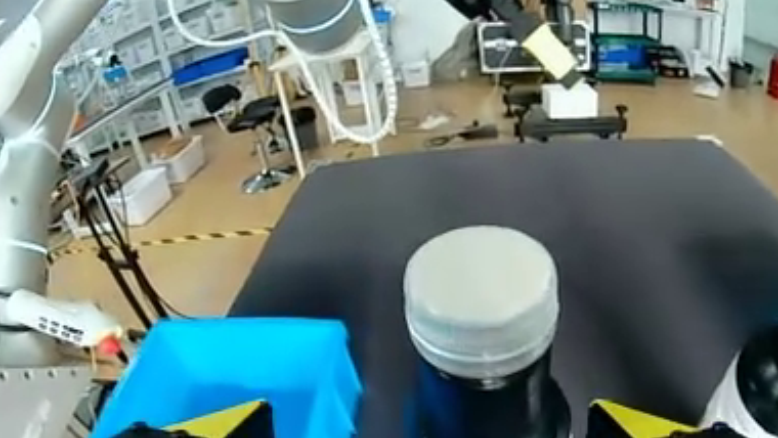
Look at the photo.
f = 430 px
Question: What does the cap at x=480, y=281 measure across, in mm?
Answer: 37

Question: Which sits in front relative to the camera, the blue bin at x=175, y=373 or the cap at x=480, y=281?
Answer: cap

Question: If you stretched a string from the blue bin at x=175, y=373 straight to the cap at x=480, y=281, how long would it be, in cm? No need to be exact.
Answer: 31

